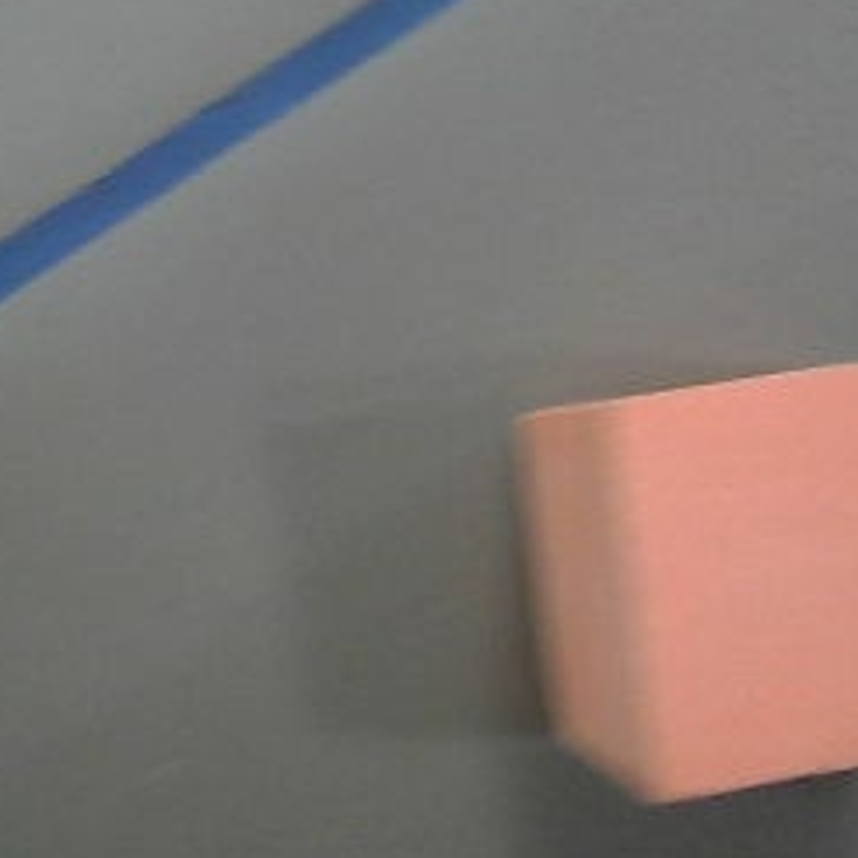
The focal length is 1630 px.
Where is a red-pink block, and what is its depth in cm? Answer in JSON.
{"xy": [772, 558], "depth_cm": 24.7}
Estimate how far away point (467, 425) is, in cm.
29.6
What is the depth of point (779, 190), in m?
0.302
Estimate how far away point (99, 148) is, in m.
0.296
